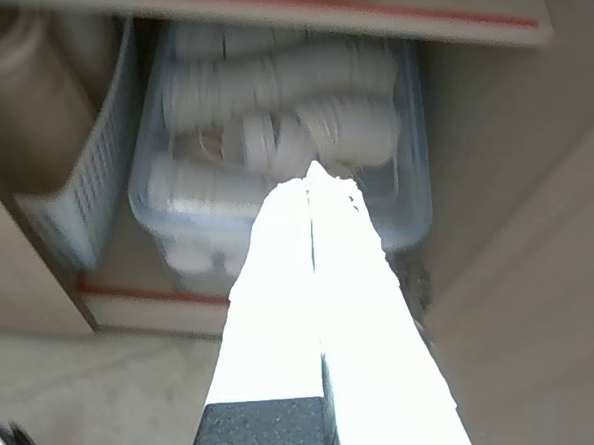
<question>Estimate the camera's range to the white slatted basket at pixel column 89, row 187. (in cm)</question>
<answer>60.4</answer>
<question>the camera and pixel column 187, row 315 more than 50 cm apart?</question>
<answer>Yes</answer>
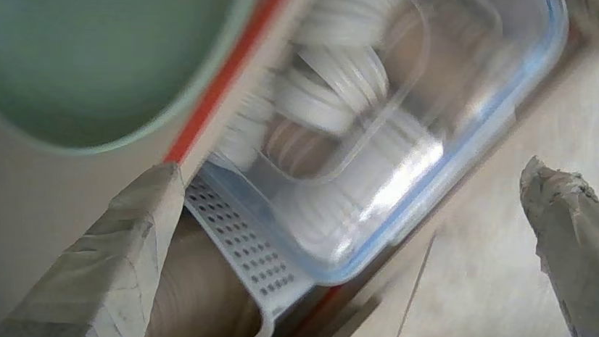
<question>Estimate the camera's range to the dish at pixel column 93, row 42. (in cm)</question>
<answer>25.2</answer>
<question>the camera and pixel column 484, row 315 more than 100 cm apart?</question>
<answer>No</answer>
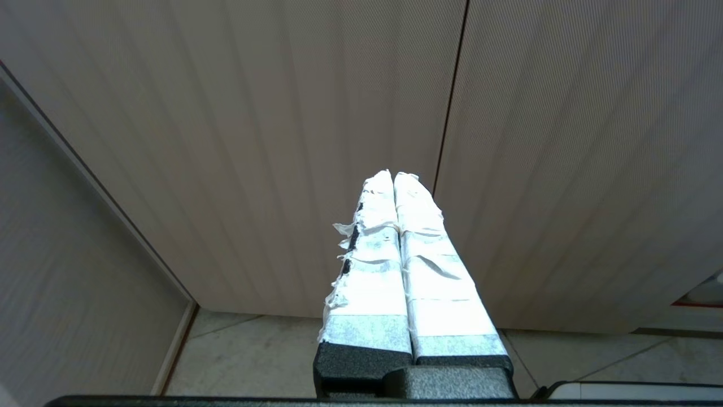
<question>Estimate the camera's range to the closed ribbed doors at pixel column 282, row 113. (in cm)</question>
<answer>36.4</answer>
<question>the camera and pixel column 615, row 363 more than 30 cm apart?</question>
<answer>Yes</answer>
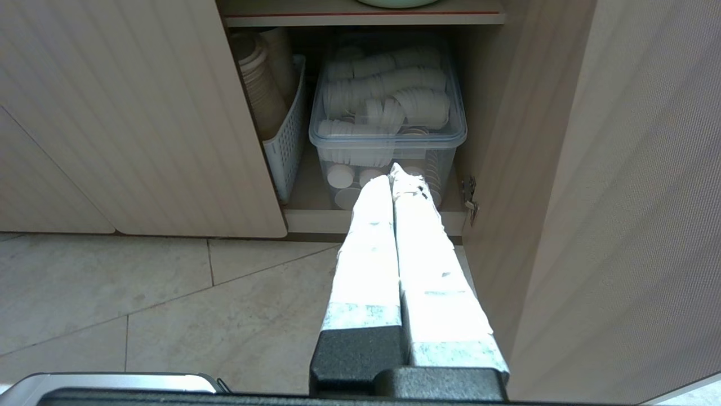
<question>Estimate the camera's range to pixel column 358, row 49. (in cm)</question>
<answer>91.2</answer>
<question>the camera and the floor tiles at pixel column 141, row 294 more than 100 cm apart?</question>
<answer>No</answer>
